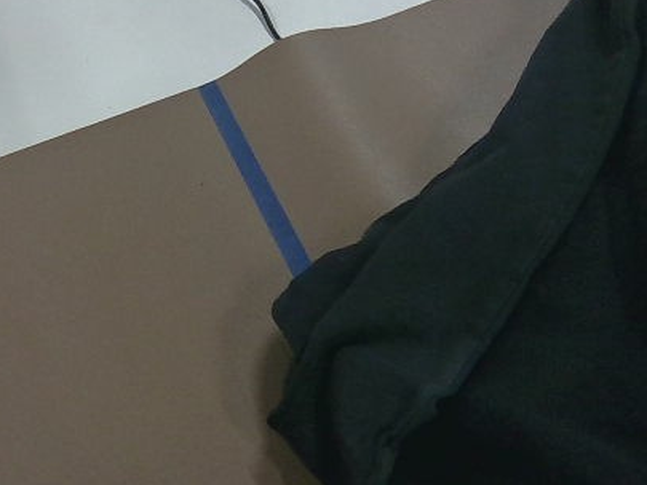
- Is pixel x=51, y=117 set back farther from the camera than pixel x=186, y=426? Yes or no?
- yes
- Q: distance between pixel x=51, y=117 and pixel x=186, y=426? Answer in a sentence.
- Taking depth into account, pixel x=51, y=117 and pixel x=186, y=426 are 0.302 m apart.
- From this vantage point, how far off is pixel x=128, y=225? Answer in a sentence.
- The camera sees pixel x=128, y=225 at a depth of 0.342 m.
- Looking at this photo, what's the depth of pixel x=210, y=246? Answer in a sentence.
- Along the camera's viewing axis, pixel x=210, y=246 is 0.336 m out.
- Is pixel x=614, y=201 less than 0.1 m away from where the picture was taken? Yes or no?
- no
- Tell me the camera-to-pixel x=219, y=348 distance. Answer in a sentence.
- Relative to the camera, pixel x=219, y=348 sits at a depth of 0.312 m.
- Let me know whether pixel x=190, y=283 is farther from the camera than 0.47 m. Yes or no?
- no
